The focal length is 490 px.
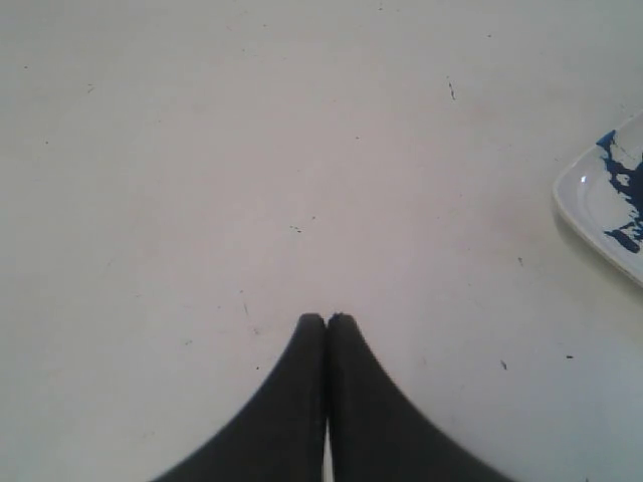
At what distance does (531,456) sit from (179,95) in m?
0.305

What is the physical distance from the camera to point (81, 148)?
332 mm

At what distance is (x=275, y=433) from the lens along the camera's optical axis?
70 mm

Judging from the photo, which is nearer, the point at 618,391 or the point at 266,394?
the point at 266,394

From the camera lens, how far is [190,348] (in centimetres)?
23.8

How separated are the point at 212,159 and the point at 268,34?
13.9 cm

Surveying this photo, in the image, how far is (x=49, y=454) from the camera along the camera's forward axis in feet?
0.681

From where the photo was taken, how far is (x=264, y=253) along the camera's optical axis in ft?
0.878

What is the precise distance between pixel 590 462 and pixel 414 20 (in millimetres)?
320

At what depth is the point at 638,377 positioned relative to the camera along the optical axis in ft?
0.697

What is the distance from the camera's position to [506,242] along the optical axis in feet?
0.845

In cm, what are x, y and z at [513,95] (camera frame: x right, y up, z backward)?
(12.6, 8.0, -32.4)

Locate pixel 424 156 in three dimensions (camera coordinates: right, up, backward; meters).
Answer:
(0.063, 0.038, -0.299)

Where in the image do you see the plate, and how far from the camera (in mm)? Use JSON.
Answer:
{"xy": [592, 201], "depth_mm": 260}

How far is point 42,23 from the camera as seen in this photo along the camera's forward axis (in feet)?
1.430

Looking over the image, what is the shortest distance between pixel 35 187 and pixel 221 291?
0.497 ft

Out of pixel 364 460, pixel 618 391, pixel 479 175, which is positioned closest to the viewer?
pixel 364 460

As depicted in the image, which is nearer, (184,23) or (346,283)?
(346,283)
